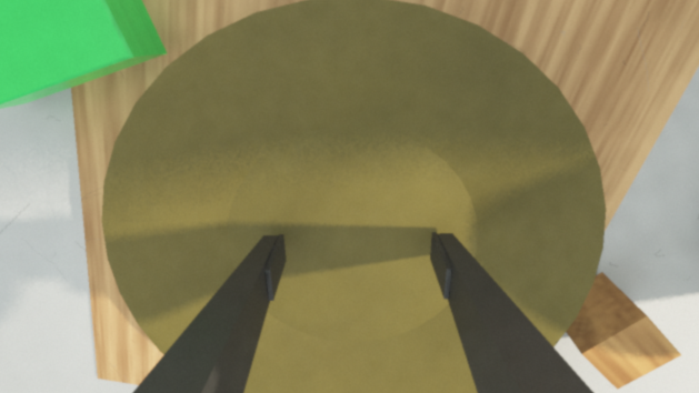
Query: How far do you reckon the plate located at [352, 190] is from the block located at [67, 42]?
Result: 97 mm
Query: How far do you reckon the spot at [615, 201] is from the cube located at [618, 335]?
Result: 50 mm
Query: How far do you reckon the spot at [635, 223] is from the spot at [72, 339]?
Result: 260 mm
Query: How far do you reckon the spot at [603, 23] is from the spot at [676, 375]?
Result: 178 mm
